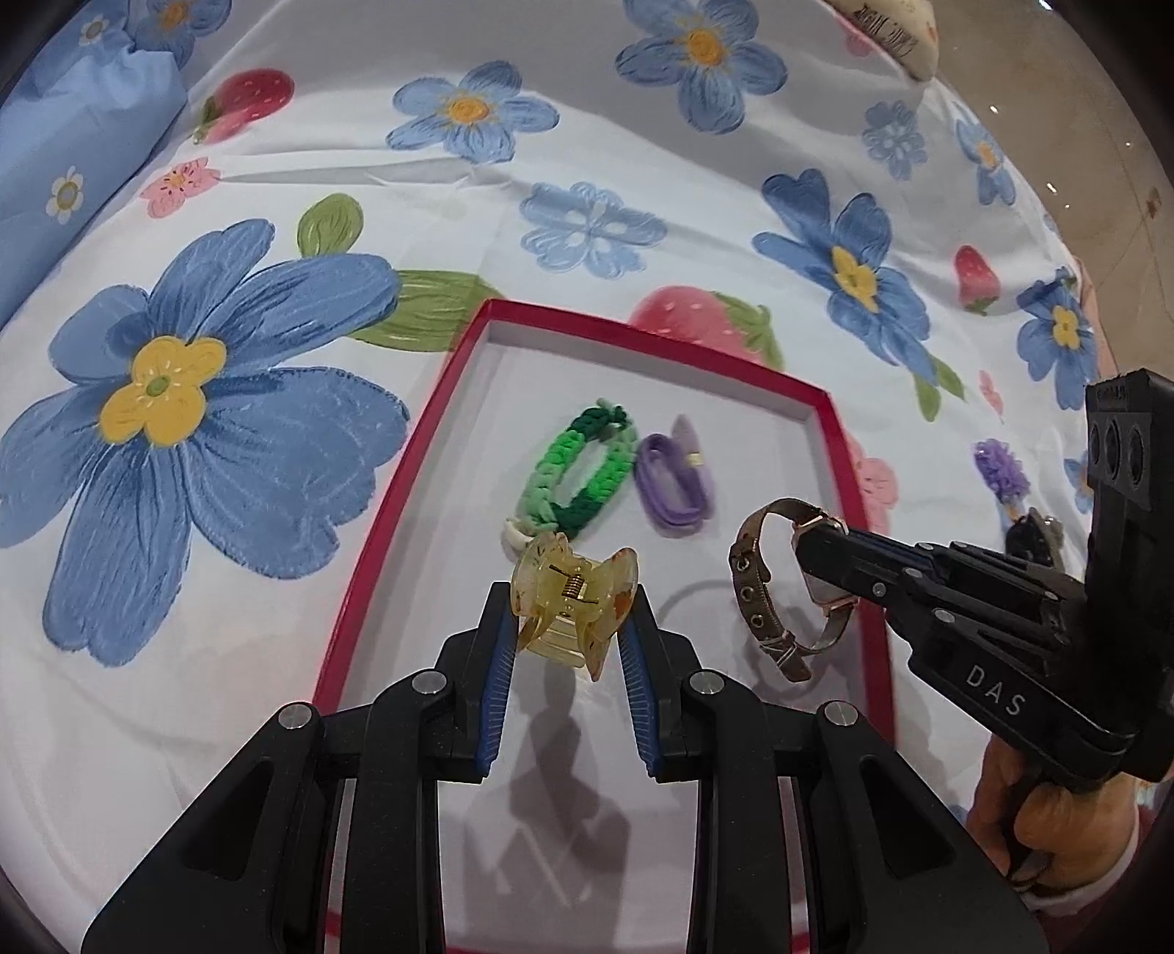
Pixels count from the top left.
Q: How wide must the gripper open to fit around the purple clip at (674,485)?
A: 3.3 centimetres
